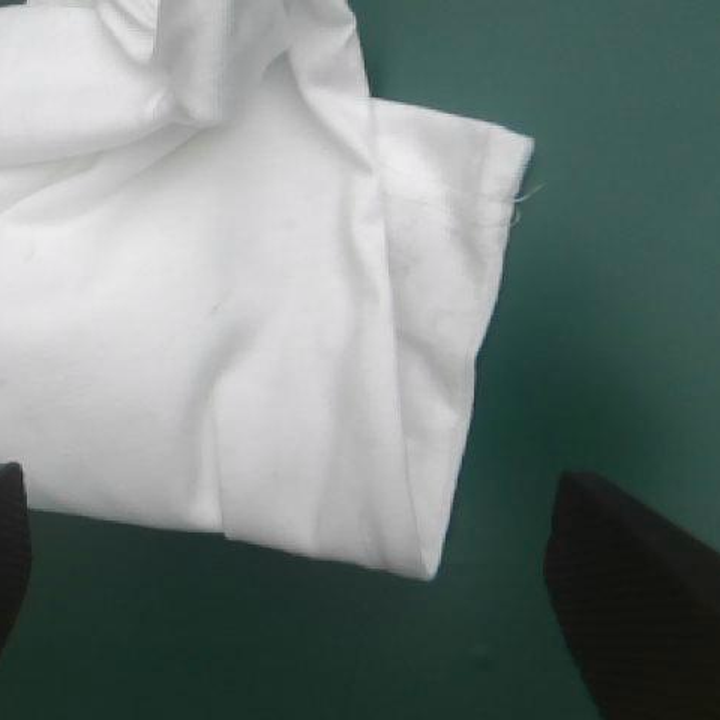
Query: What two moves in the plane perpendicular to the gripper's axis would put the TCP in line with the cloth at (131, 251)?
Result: 44 millimeters to the left; 19 millimeters up.
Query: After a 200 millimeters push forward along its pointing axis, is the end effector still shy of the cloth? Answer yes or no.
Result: No.
